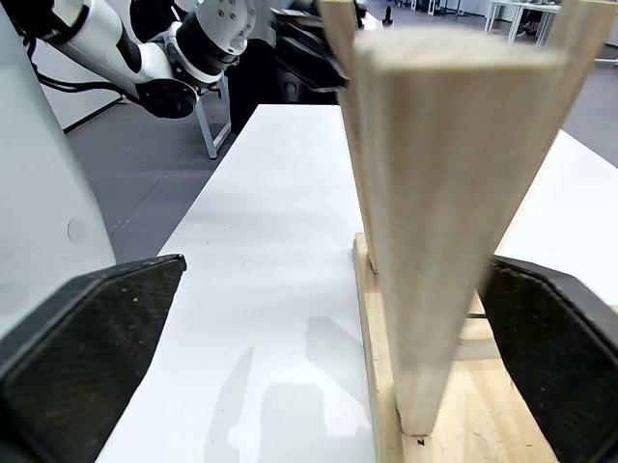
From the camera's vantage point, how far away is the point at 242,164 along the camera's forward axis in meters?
0.53

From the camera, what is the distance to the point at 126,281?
7.1 cm

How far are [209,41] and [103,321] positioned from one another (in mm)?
397

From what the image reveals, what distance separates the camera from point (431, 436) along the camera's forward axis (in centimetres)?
17.5

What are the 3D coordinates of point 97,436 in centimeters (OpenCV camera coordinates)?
(-4.7, 4.0, 6.2)

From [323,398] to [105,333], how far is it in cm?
18.9

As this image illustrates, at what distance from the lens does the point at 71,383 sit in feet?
0.19

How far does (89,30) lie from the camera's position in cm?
29.6

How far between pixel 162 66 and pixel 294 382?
0.40 meters

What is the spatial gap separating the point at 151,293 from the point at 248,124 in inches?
27.12

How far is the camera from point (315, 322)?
27.3cm

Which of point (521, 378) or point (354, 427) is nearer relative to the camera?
point (521, 378)

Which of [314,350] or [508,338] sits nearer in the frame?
[508,338]

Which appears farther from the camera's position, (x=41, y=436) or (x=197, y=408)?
(x=197, y=408)

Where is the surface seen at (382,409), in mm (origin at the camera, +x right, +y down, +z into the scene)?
(42, 103, 187)

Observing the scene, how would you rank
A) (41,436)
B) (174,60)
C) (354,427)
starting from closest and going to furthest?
(41,436)
(354,427)
(174,60)

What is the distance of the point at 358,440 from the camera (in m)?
0.20

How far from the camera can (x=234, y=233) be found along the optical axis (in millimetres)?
373

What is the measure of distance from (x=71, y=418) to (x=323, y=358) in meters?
0.20

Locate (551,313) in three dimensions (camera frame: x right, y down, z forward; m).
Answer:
(0.052, 0.014, 0.065)

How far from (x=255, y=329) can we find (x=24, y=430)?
0.23 m

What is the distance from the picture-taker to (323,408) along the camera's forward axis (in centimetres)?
21.5

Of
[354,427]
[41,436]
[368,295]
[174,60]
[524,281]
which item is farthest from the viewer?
[174,60]
